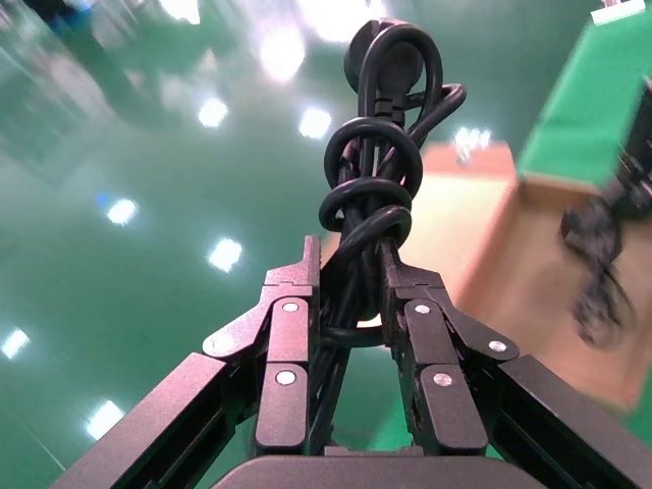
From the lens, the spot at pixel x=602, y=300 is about 467 millimeters away.
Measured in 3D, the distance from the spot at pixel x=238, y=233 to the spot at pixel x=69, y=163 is 574 millimeters.
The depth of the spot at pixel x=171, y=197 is 828 millimeters.
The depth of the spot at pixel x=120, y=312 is 728 millimeters.
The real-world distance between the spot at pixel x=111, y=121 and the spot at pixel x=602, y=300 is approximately 1059 millimeters.
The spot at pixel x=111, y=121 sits 1057 millimeters from the camera.
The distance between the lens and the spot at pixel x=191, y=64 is 1073 millimeters.
